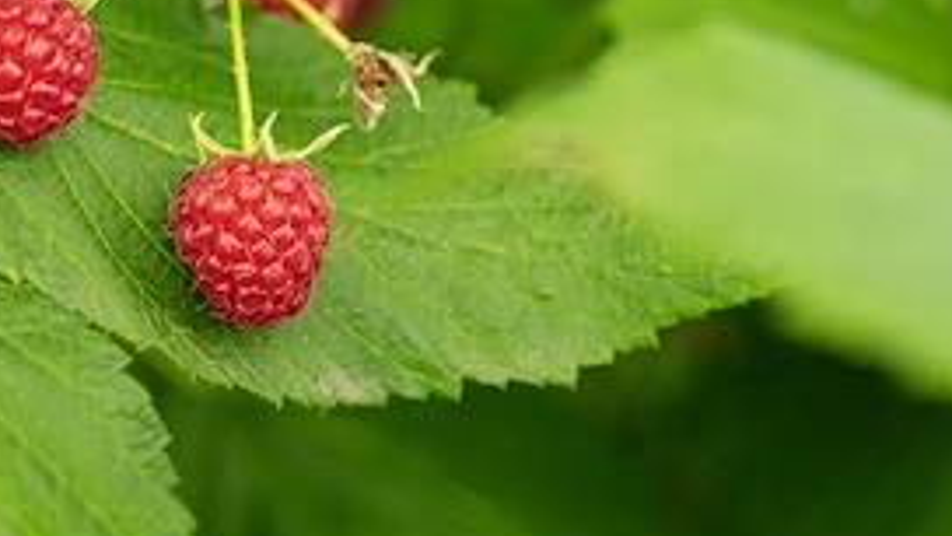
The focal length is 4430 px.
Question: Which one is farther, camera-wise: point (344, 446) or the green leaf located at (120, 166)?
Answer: Point (344, 446).

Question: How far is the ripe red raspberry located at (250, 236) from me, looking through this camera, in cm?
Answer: 42.2cm.

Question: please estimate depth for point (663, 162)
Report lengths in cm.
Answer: 32.1cm.

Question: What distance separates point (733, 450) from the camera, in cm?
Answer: 65.8cm.

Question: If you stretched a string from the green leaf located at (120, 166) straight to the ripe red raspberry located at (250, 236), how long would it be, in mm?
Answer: 28mm.

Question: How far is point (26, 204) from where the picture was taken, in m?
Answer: 0.432m.

